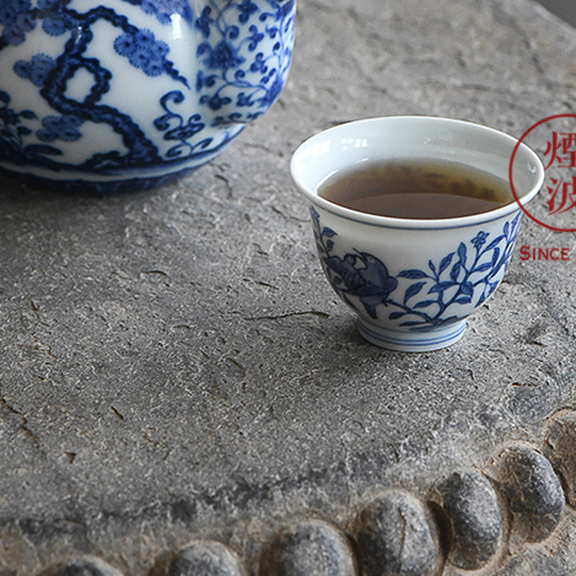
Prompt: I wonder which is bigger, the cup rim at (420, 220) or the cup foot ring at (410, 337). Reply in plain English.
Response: The cup rim is bigger in reality.

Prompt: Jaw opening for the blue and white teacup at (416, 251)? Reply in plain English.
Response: Something like 6.1 cm.

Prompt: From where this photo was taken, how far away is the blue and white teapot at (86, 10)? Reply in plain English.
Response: Its depth is about 59.9 cm.

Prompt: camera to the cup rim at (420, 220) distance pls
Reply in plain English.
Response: Approximately 54.9 cm.

